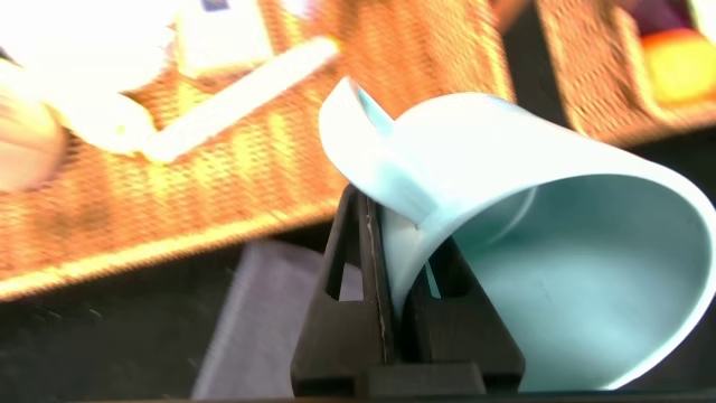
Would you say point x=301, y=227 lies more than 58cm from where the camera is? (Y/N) N
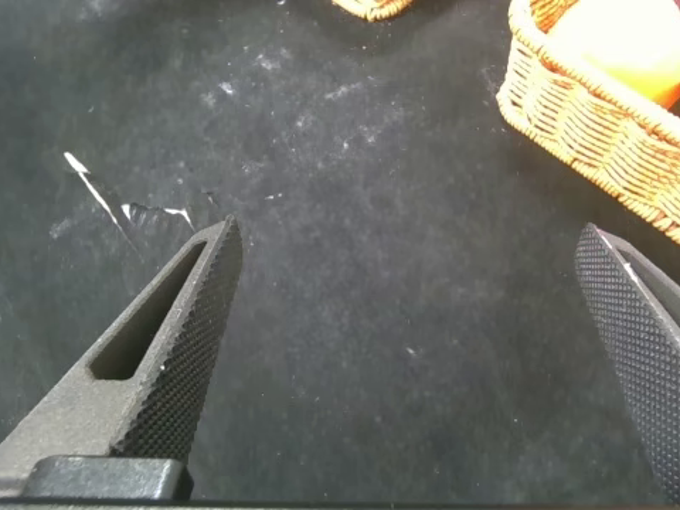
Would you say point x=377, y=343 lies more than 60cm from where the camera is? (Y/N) N
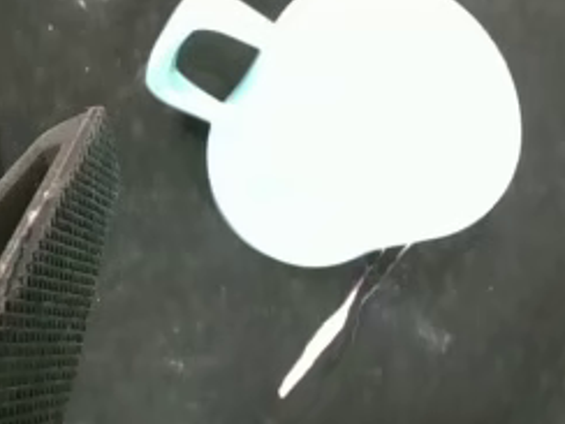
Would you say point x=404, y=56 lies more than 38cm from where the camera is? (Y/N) N
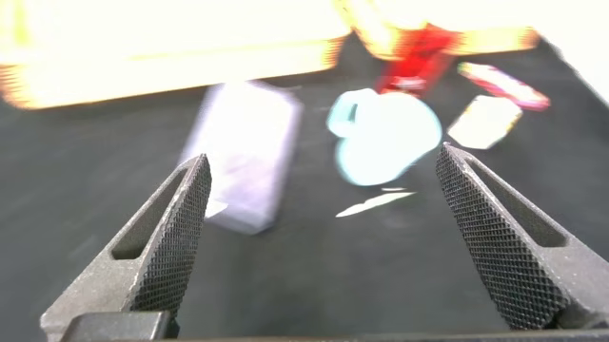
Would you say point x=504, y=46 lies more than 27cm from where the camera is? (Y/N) Y
